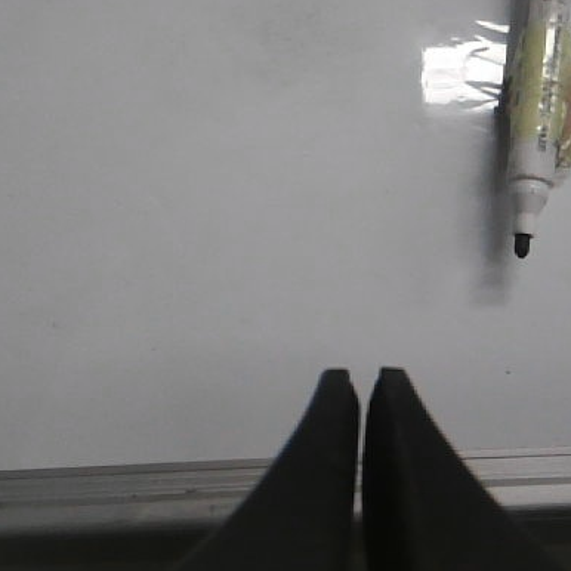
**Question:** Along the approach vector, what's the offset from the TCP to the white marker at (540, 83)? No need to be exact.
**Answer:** ~15 centimetres

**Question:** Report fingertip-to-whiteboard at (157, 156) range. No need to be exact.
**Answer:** ~17 centimetres

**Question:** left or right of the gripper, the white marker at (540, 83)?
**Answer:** right

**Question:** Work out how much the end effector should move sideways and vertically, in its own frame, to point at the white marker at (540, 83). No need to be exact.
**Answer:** 6 centimetres to the right, 3 centimetres up

